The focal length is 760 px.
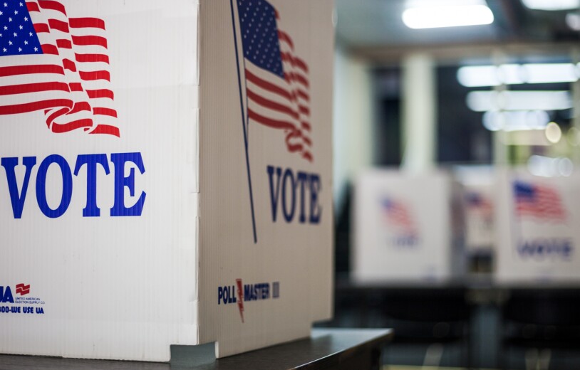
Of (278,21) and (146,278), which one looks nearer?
(146,278)

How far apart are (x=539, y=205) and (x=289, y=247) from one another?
398cm

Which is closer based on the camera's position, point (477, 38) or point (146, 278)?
point (146, 278)

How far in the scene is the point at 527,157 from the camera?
9.22 m

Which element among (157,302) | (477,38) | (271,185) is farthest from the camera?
(477,38)

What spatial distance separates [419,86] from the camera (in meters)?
9.47

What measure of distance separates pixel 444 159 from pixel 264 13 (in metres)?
8.34

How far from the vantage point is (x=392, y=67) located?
9.74 m

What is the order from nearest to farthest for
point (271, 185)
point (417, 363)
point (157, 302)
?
point (157, 302), point (271, 185), point (417, 363)

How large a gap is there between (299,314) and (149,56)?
617 millimetres

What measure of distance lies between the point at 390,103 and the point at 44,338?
8813mm

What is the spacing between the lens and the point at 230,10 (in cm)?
121

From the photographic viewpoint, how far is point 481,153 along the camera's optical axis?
371 inches

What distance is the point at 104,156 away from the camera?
113cm

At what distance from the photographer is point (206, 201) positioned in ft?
3.61

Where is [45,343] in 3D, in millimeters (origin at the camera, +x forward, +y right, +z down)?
(1151, -369, 239)

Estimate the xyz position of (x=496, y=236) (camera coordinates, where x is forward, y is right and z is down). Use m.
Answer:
(5.10, 1.39, 0.35)

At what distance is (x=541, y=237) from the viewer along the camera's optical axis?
5.02 m

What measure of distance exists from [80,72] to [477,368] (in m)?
5.99

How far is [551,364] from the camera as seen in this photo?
648cm

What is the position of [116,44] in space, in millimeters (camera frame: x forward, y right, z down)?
(1146, -261, -212)

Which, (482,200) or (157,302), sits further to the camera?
(482,200)

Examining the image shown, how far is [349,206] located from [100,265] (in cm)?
845
